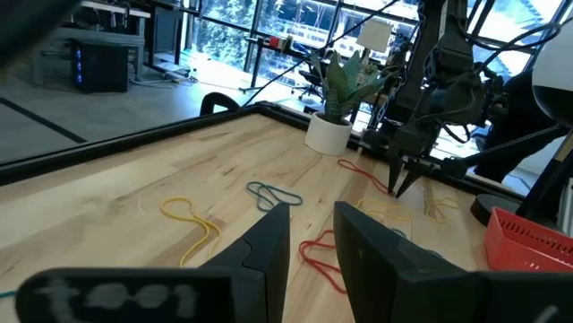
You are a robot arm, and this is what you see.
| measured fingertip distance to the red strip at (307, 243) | 10.6 inches |
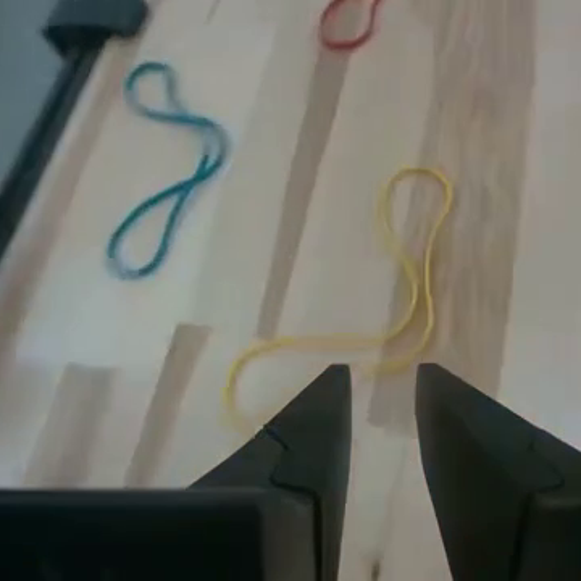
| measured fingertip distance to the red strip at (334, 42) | 8.7 inches |
